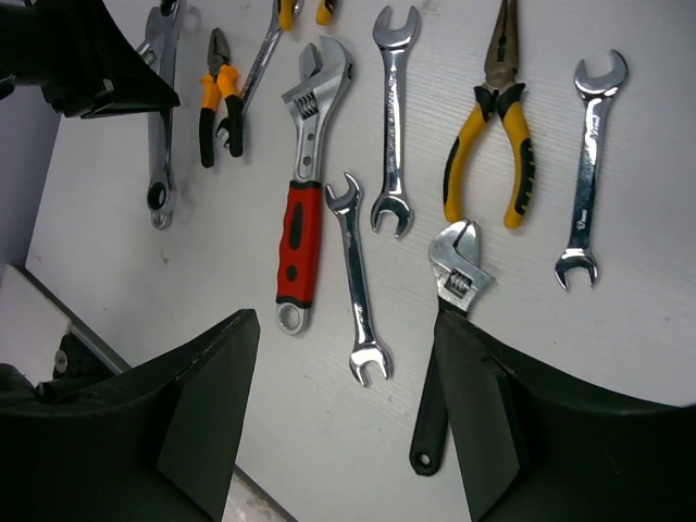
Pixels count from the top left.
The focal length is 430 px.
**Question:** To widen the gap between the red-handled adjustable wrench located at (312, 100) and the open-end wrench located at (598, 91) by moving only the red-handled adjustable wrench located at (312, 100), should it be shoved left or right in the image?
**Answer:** left

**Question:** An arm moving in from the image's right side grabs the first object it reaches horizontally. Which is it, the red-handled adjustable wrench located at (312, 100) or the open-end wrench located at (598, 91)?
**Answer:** the open-end wrench

